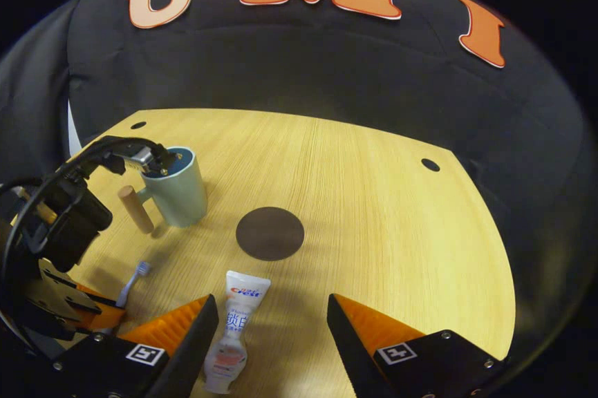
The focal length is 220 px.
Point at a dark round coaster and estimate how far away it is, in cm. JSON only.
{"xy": [269, 227], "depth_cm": 31.5}
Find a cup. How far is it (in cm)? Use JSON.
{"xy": [176, 191], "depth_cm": 25.9}
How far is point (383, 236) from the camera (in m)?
0.301
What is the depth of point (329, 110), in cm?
57.3
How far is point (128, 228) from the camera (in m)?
0.312
